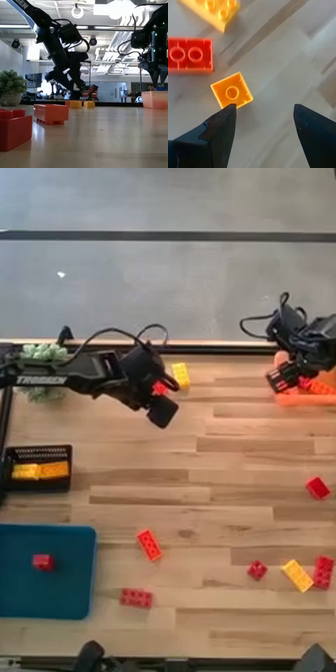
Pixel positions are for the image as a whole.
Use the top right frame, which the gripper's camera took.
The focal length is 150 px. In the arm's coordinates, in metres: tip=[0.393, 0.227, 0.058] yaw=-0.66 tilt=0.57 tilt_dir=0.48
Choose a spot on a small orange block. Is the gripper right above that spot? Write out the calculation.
Small orange block: pixel (232, 91)
Spot straight below the gripper: (247, 111)
Error right in the picture ≈ -0.021 m
Error up in the picture ≈ 0.019 m
Picture right, in the arm's axes = (cos(yaw), sin(yaw)) = (cos(-0.66), sin(-0.66)) = (0.790, -0.613)
Picture up, in the arm's axes = (-sin(yaw), cos(yaw)) = (0.613, 0.790)
Move = error right · picture right + error up · picture up = -0.021 · (0.790, -0.613) + 0.019 · (0.613, 0.790) = (-0.005, 0.028) m
Goal = tip + move = (0.393, 0.227) + (-0.005, 0.028) = (0.388, 0.255) m
Length of the move = √((-0.005)² + 0.028²) = 0.028 m
Lined up (within 0.02 m)? 0.028 ≥ 0.02, so no
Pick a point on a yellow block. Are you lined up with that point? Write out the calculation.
Yellow block: pixel (213, 10)
Spot straight below the gripper: (247, 111)
Error right in the picture ≈ -0.043 m
Error up in the picture ≈ 0.106 m
Picture right, in the arm's axes = (cos(yaw), sin(yaw)) = (cos(-0.66), sin(-0.66)) = (0.790, -0.613)
Picture up, in the arm's axes = (-sin(yaw), cos(yaw)) = (0.613, 0.790)
Move = error right · picture right + error up · picture up = -0.043 · (0.790, -0.613) + 0.106 · (0.613, 0.790) = (0.031, 0.110) m
Goal = tip + move = (0.393, 0.227) + (0.031, 0.110) = (0.424, 0.337) m
Length of the move = √(0.031² + 0.110²) = 0.114 m
Lined up (within 0.02 m)? 0.114 ≥ 0.02, so no
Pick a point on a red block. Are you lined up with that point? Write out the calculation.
Red block: pixel (175, 54)
Spot straight below the gripper: (247, 111)
Error right in the picture ≈ -0.077 m
Error up in the picture ≈ 0.053 m
Picture right, in the arm's axes = (cos(yaw), sin(yaw)) = (cos(-0.66), sin(-0.66)) = (0.790, -0.613)
Picture up, in the arm's axes = (-sin(yaw), cos(yaw)) = (0.613, 0.790)
Move = error right · picture right + error up · picture up = -0.077 · (0.790, -0.613) + 0.053 · (0.613, 0.790) = (-0.028, 0.089) m
Goal = tip + move = (0.393, 0.227) + (-0.028, 0.089) = (0.365, 0.316) m
Length of the move = √((-0.028)² + 0.089²) = 0.093 m
Lined up (within 0.02 m)? 0.093 ≥ 0.02, so no
